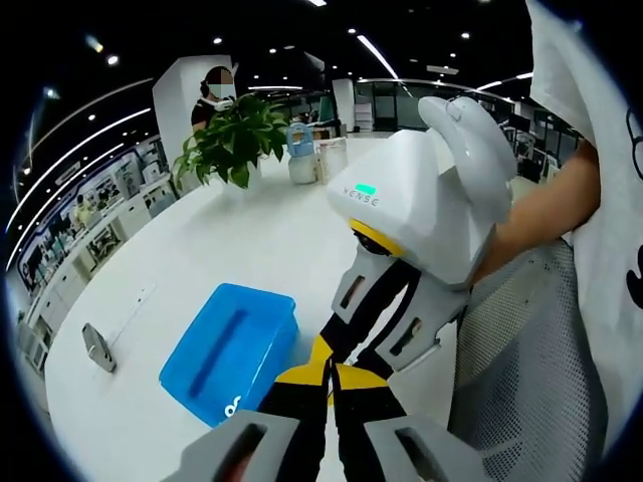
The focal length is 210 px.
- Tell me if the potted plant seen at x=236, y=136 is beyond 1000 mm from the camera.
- no
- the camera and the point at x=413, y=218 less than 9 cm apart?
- yes
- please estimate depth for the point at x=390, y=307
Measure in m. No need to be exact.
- around 0.28 m
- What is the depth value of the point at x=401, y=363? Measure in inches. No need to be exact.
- around 4 in
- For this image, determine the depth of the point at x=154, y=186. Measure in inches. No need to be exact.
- around 71 in
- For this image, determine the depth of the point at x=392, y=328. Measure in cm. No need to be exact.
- around 12 cm
